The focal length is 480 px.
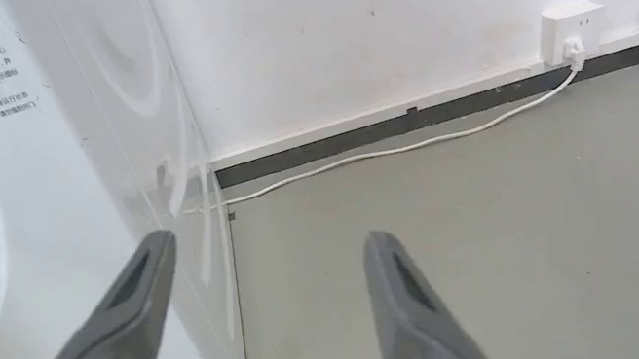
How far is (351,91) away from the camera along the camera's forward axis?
90.4 centimetres

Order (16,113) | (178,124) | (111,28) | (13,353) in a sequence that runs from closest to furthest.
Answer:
(16,113)
(13,353)
(111,28)
(178,124)

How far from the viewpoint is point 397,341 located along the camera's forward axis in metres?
0.09

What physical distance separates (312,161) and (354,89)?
159mm

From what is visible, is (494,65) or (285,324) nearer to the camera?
(285,324)

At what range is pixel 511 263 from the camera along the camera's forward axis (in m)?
0.69

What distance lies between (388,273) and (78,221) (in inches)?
10.76

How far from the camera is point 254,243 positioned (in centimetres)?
80.8

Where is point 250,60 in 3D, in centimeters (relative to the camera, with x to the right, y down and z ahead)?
(-12.1, -20.5, 83.2)

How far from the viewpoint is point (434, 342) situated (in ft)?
0.27

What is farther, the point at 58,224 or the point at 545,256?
the point at 545,256

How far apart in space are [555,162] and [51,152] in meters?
0.78

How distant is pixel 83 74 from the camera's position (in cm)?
31.0

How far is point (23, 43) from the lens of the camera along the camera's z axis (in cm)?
24.2

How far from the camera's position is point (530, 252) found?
0.69m

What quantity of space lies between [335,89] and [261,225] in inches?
11.09

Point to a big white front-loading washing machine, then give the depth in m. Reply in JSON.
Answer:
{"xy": [46, 164], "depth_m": 0.279}

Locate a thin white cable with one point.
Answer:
[417, 148]

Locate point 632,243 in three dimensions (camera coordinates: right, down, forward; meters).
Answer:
(0.413, 0.087, 0.676)
